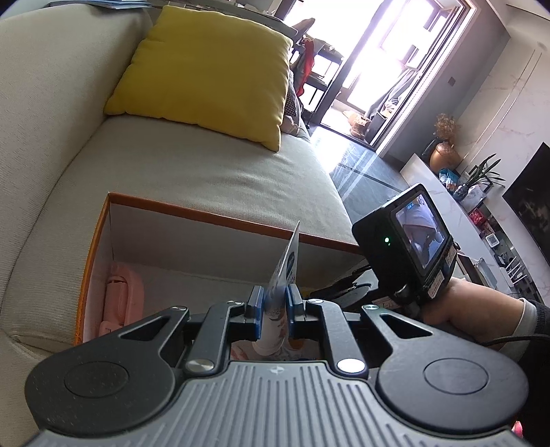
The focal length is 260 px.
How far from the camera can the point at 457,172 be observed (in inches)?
77.24

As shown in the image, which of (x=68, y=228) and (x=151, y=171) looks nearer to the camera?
(x=68, y=228)

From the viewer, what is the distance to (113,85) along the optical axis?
0.40 metres

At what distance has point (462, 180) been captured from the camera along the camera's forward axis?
1862 mm

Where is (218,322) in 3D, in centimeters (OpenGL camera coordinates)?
(-2.1, -3.1, -8.2)

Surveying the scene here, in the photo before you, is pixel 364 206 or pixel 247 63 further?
pixel 364 206

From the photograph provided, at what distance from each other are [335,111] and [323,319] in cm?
307.2

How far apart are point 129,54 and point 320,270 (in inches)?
24.99

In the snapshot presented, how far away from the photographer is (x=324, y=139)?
6.752 feet

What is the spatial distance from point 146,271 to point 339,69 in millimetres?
2136

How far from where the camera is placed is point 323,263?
0.28m

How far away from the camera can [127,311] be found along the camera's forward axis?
0.587 feet

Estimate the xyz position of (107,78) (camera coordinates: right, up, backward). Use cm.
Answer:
(-35.7, 31.6, -36.1)

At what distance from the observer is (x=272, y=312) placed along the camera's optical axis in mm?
130

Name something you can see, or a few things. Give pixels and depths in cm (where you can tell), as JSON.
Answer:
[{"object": "orange-rimmed white box", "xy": [220, 215]}, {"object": "soft printed plastic tube", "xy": [280, 275], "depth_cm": 12.5}]

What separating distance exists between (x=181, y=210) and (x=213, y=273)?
10.9 centimetres

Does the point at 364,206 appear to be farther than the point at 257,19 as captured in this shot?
Yes

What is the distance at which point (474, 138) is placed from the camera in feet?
5.86
